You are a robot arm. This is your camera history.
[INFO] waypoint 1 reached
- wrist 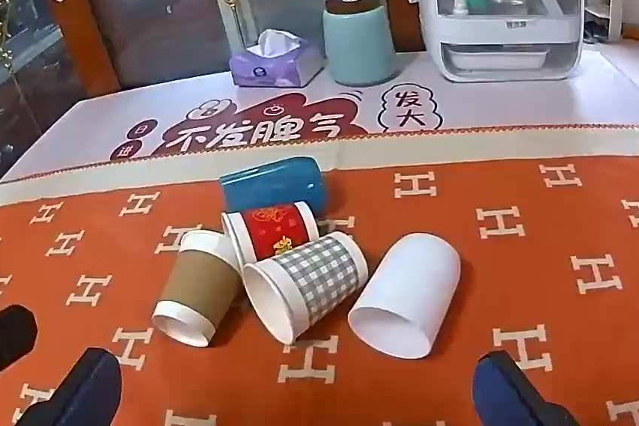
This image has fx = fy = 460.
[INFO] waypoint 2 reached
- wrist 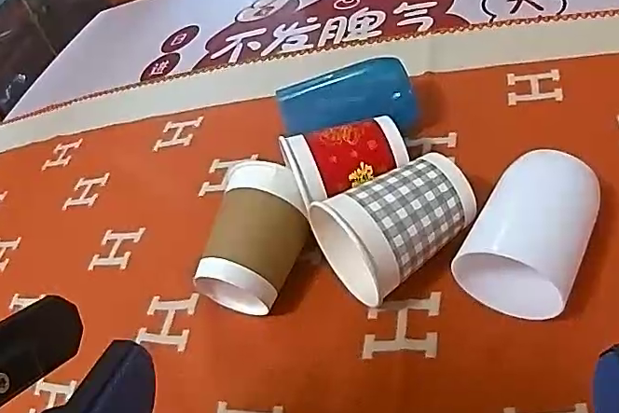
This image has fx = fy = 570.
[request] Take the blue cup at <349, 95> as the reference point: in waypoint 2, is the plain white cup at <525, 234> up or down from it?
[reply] down
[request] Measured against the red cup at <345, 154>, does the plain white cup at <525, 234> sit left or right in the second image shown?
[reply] right
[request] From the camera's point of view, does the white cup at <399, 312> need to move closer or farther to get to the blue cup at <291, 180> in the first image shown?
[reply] farther
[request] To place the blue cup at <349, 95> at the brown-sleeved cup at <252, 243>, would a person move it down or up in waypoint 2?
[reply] down
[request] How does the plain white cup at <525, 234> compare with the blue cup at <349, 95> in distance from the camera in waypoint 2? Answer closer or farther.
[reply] closer
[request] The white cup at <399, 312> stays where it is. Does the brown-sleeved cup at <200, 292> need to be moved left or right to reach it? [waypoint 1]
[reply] right
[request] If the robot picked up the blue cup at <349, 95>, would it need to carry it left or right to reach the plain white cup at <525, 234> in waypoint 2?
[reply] right
